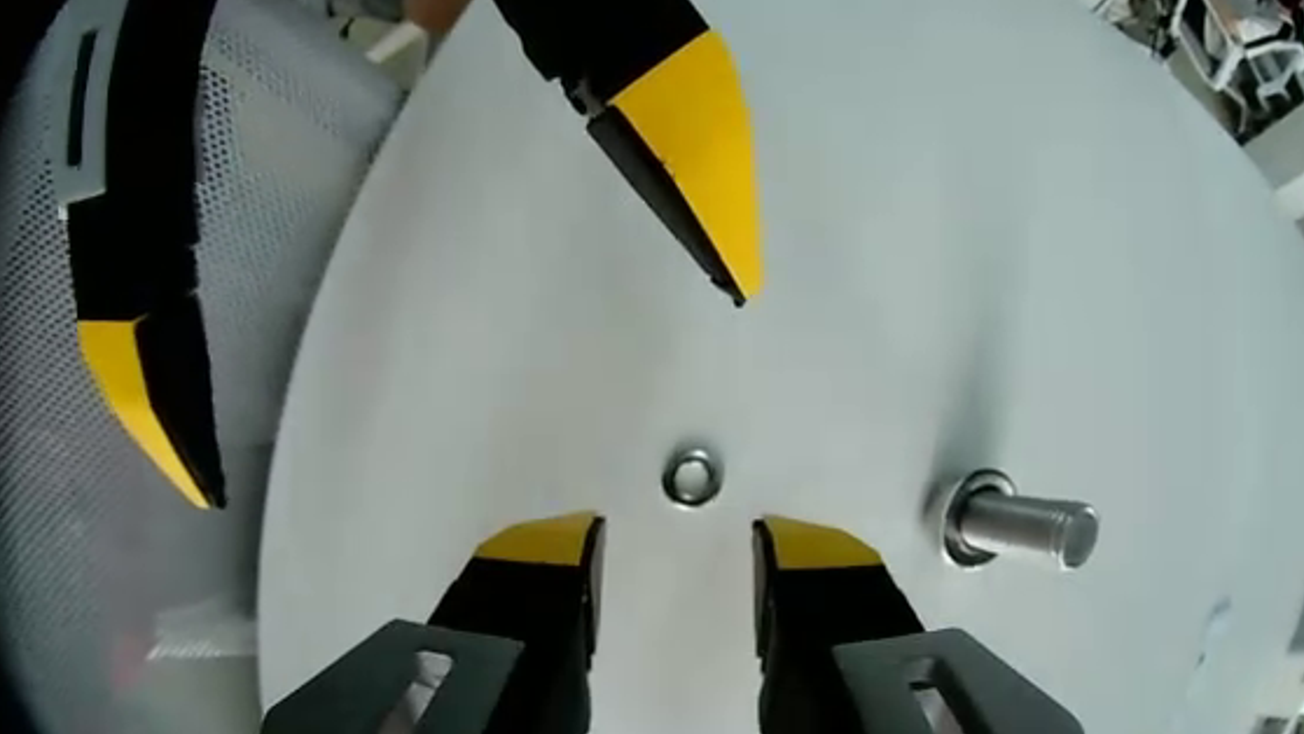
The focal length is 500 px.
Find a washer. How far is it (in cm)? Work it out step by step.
Location: (690, 478)
Endpoints: (664, 466), (720, 484)
Span in pixels = √((720 − 664)² + (484 − 466)²) = 59 px
Real span ≈ 1.9 cm
Depth = focal length × real span ÷ span in pixels = 500 × 1.9 ÷ 59 = 16.1 cm
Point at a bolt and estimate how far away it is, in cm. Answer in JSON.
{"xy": [1017, 527], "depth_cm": 10.4}
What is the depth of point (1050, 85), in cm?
20.1
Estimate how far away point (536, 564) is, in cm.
8.1
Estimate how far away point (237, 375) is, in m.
0.178
